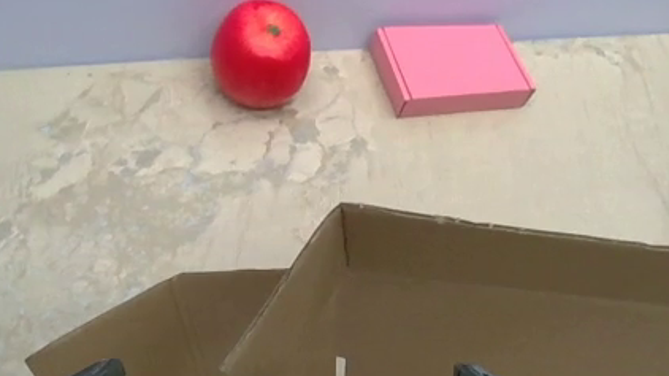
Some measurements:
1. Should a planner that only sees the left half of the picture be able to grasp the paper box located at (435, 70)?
No.
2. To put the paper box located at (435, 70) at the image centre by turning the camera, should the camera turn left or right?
Right.
